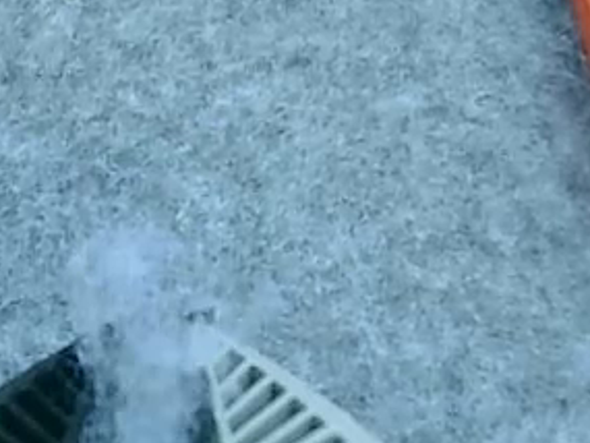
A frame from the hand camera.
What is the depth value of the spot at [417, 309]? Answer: Roughly 16.0 centimetres.
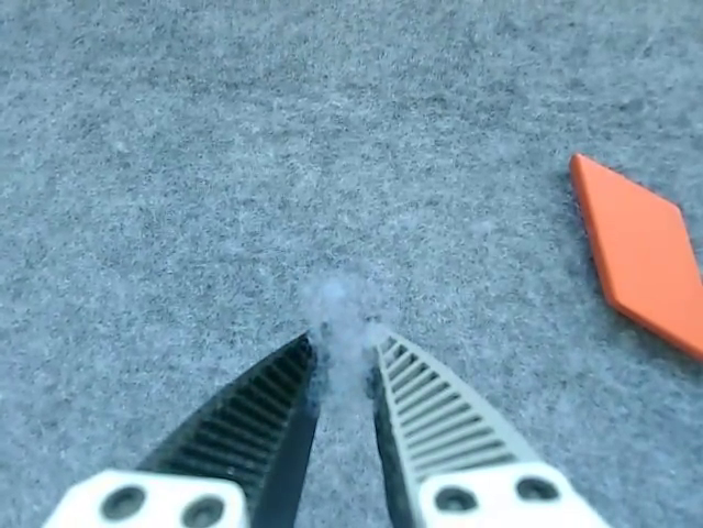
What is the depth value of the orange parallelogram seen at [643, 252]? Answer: Roughly 14.8 centimetres.
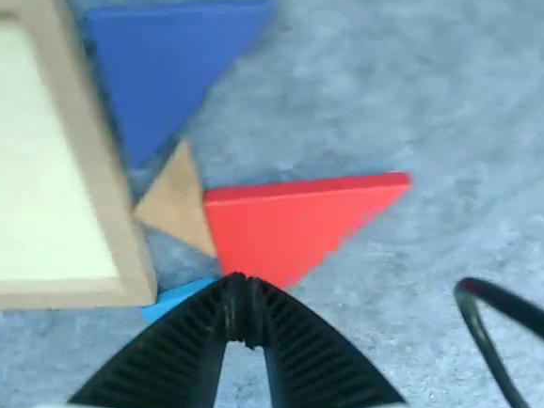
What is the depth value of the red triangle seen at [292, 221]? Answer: Roughly 14.5 centimetres.
